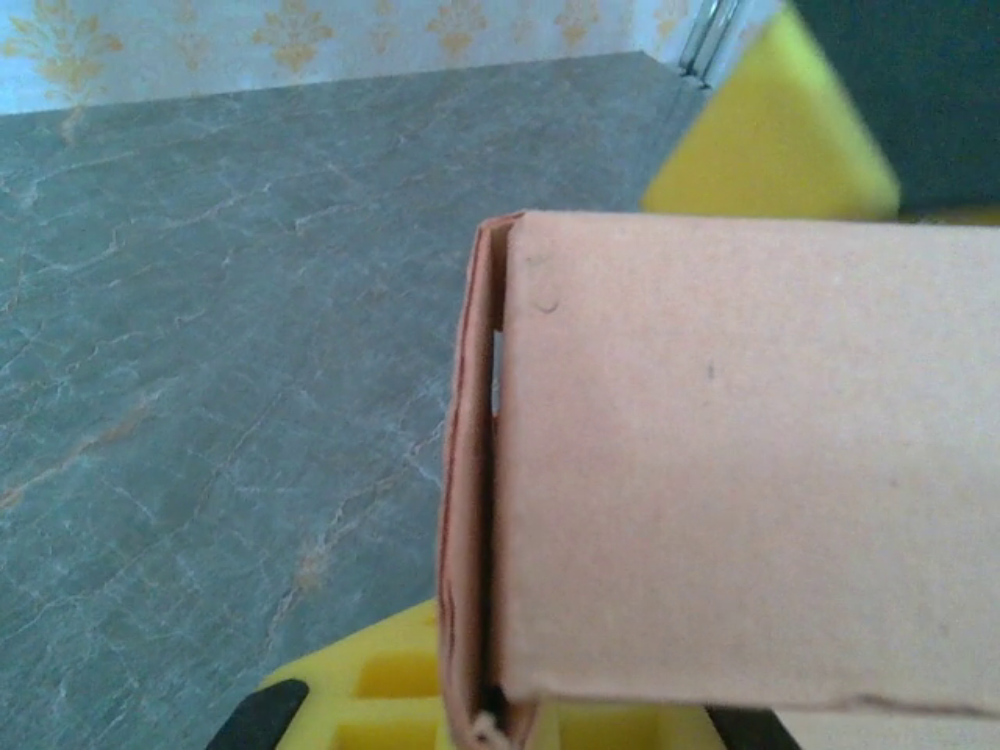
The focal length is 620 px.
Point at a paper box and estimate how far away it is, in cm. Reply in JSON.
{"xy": [727, 492], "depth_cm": 4.6}
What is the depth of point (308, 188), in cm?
38.0
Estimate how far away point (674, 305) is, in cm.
5.0
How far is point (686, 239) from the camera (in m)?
0.052
